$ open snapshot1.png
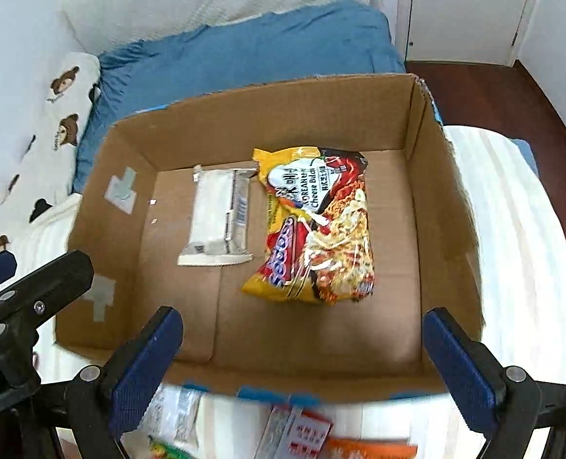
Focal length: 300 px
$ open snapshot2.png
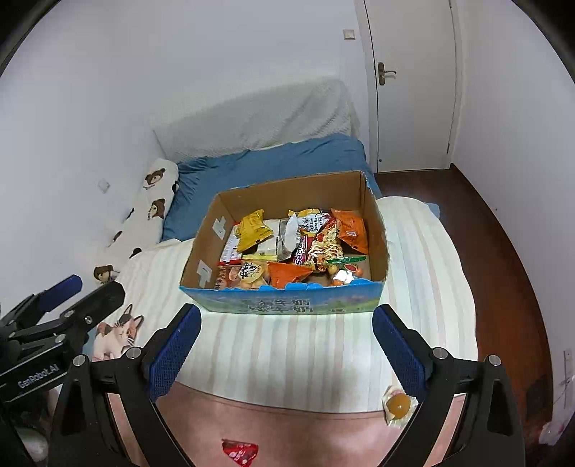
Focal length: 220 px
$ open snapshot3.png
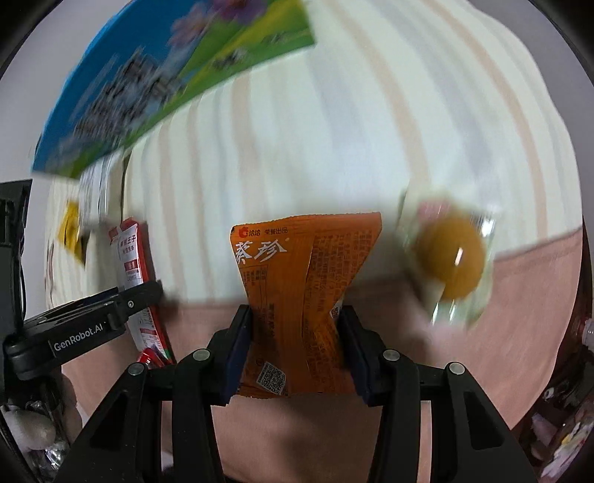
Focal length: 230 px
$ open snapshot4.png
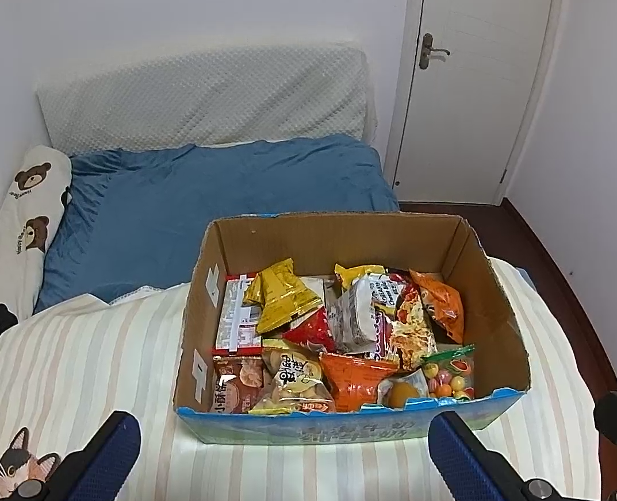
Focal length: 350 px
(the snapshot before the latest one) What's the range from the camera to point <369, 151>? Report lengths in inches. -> Point <369, 151> sits about 4.5 in away.
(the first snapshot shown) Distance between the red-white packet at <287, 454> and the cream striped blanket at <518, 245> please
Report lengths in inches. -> I get 12.0 in.
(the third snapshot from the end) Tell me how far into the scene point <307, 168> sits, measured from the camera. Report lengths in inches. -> The camera is 48.6 in from point <307, 168>.
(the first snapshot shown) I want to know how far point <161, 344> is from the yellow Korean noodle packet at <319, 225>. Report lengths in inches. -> Roughly 7.2 in in a straight line.
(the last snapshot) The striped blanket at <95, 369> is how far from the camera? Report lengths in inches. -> The striped blanket at <95, 369> sits about 14.4 in away.
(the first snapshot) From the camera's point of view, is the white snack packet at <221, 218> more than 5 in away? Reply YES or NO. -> YES.
